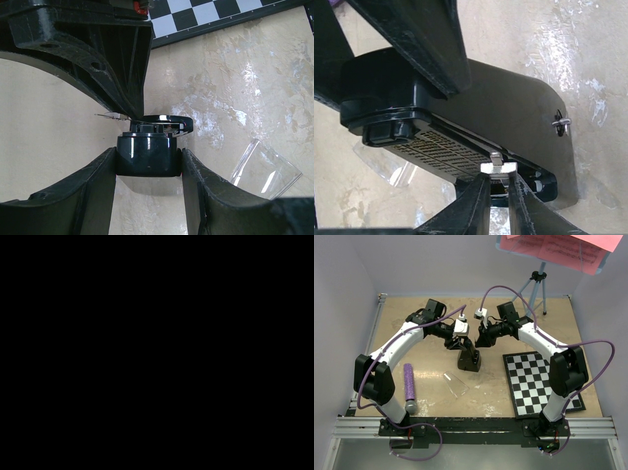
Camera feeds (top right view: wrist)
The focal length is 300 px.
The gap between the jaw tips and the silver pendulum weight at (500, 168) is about 1.5 cm.
